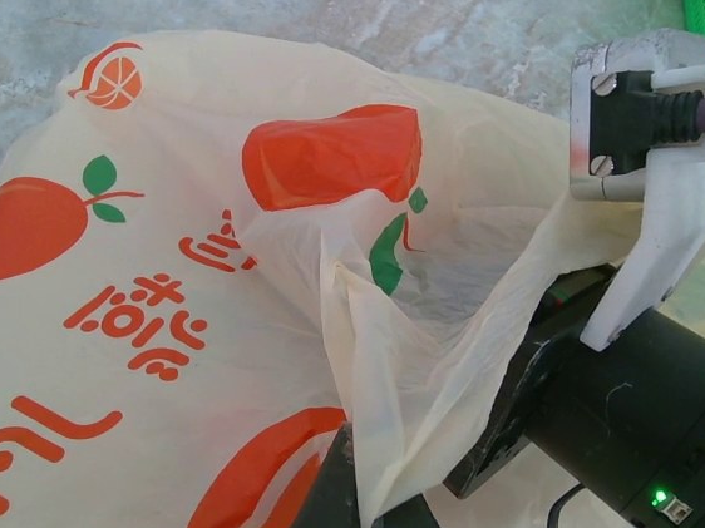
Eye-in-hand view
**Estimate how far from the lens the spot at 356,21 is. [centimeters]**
approx. 36.5 centimeters

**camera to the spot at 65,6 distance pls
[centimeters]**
approx. 32.9 centimeters

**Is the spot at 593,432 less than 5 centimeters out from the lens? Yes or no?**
no

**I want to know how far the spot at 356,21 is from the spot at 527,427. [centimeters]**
approx. 31.9 centimeters

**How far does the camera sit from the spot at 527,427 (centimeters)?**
approx. 14.6 centimeters

